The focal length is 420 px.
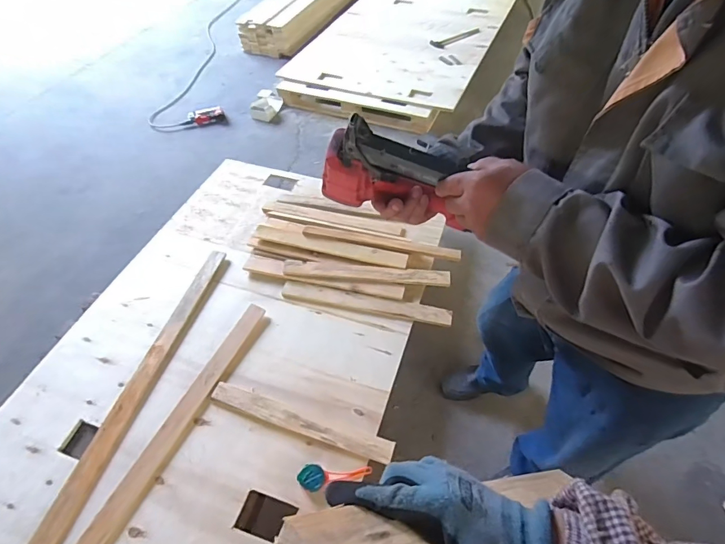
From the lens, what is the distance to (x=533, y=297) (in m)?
0.58

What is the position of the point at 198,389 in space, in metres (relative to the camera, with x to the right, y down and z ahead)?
(-0.481, 0.344, 1.227)

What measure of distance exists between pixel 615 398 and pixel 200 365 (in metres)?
1.09

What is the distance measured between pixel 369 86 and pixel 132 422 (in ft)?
6.34

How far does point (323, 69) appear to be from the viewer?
7.845ft

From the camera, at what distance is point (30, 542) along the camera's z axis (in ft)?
3.25

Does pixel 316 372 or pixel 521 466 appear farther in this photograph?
pixel 316 372

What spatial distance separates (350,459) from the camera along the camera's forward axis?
1.12 metres

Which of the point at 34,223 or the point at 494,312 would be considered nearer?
the point at 494,312

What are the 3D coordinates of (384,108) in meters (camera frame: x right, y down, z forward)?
(0.116, -0.861, 2.203)

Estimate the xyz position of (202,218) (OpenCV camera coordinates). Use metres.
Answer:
(-0.655, -0.221, 1.715)

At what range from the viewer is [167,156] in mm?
2228

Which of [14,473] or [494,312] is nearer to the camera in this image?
[494,312]

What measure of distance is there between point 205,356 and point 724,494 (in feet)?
5.11

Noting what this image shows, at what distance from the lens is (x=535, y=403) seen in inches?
51.36

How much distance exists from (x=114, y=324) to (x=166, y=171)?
1069 mm

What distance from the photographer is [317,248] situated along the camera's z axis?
153.3 cm

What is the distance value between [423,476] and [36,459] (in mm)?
1271

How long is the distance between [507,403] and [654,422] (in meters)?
0.74

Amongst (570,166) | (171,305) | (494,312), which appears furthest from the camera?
(171,305)

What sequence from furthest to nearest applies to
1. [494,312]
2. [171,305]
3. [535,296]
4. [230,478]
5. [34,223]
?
1. [34,223]
2. [171,305]
3. [230,478]
4. [494,312]
5. [535,296]

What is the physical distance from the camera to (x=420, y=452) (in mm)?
1225

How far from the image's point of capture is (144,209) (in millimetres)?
2019
